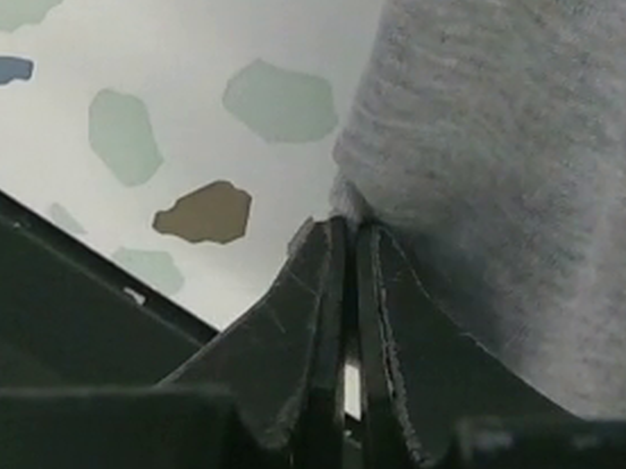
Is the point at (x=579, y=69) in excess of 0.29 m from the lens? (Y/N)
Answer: N
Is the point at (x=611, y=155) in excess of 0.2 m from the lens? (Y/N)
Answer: N
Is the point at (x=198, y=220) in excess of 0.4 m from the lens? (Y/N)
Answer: N
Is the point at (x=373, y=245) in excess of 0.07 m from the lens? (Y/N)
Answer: Y
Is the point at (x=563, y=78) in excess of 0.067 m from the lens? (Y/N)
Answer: Y
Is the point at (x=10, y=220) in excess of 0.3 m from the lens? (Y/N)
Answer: N
